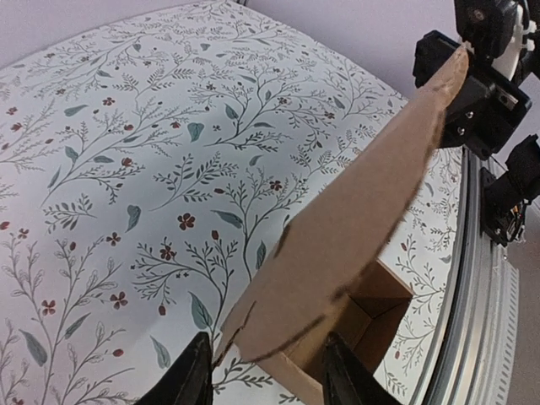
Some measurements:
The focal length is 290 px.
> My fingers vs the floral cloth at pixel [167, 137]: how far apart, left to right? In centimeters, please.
11.4 cm to the left
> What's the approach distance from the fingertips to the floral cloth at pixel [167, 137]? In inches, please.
9.6 in
